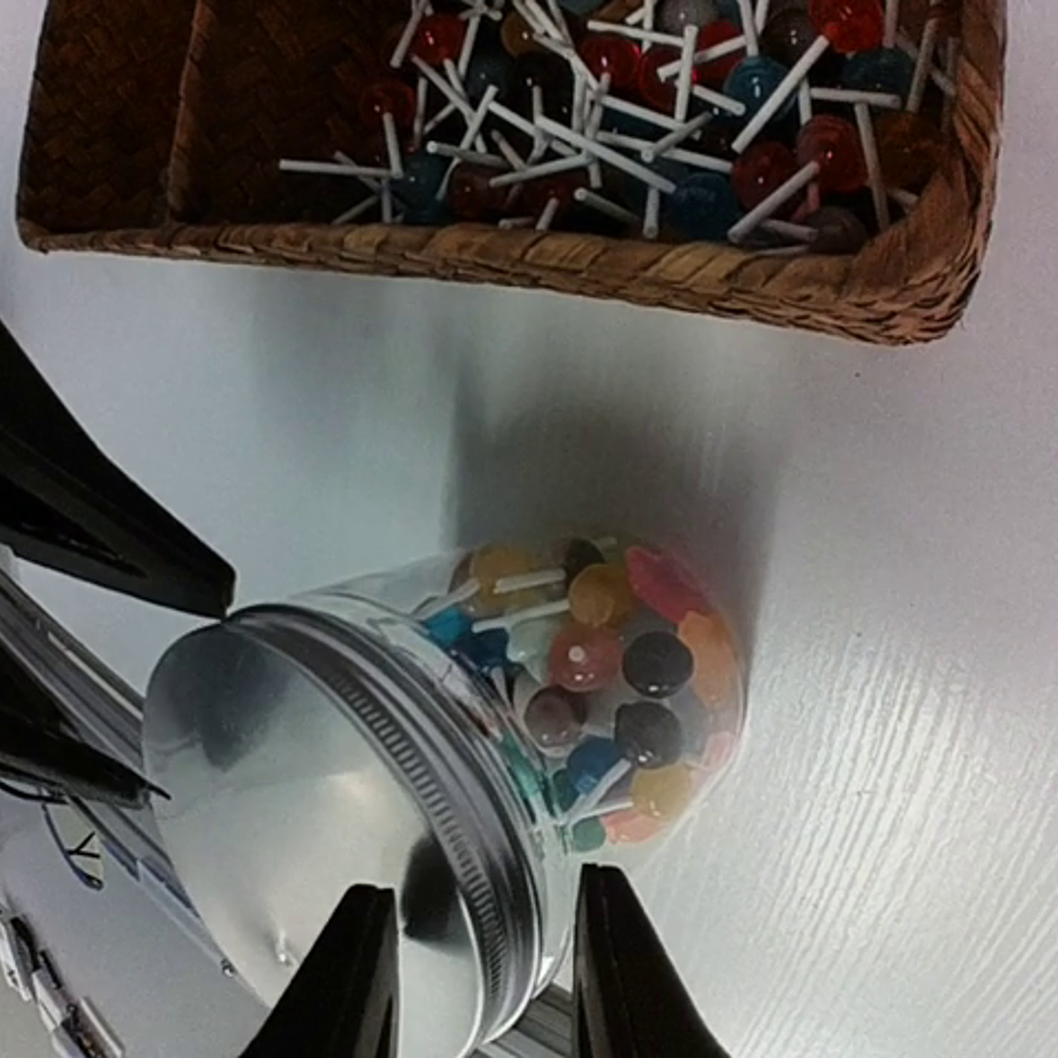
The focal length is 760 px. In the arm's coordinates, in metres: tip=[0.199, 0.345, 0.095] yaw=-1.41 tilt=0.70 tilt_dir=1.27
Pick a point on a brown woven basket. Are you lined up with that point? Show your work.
Brown woven basket: at (508, 258)
Where the gripper would land if it went straight down: (476, 907)
Offset right in the picture ≈ -0.008 m (measured in the arm's xy plane; from this camera angle, the point appears right of the landing spot)
Offset up in the picture ≈ 0.087 m
Picture right, in the arm's axes = (cos(yaw), sin(yaw)) = (cos(-1.41), sin(-1.41)) = (0.160, -0.987)
Picture up, in the arm's axes = (-sin(yaw), cos(yaw)) = (0.987, 0.160)
Move = offset right × picture right + offset up × picture up = -0.008 × (0.160, -0.987) + 0.087 × (0.987, 0.160) = (0.085, 0.022) m
New position = tip + move = (0.199, 0.345) + (0.085, 0.022) = (0.284, 0.367) m
Length of the move = √(0.085² + 0.022²) = 0.088 m
Lined up (within 0.02 m)? 0.088 ≥ 0.02, so no
